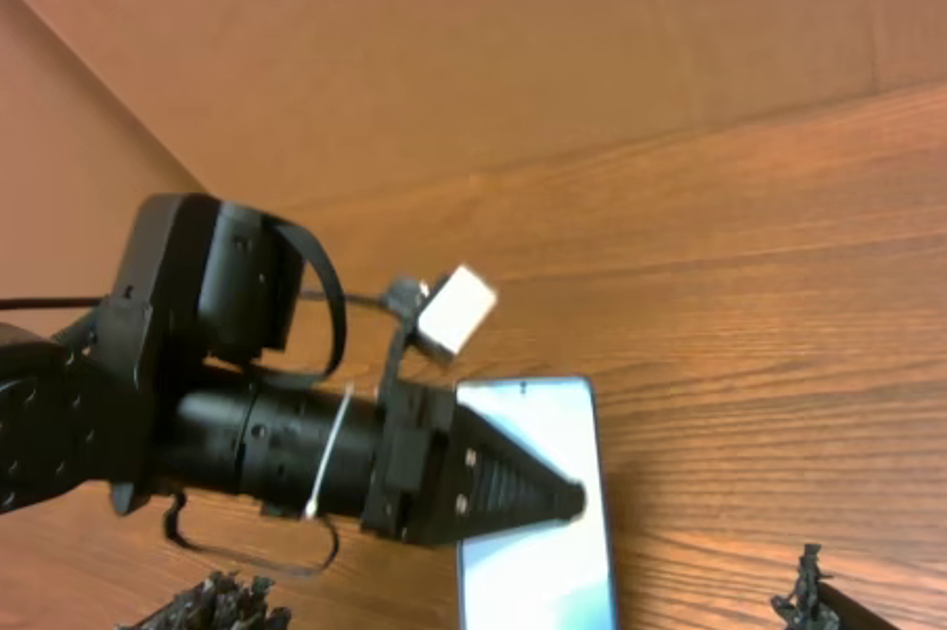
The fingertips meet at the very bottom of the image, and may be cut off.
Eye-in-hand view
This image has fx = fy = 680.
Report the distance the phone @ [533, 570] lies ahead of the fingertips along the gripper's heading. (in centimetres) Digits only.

17.7

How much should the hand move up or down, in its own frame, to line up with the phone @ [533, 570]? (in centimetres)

down: 14.7

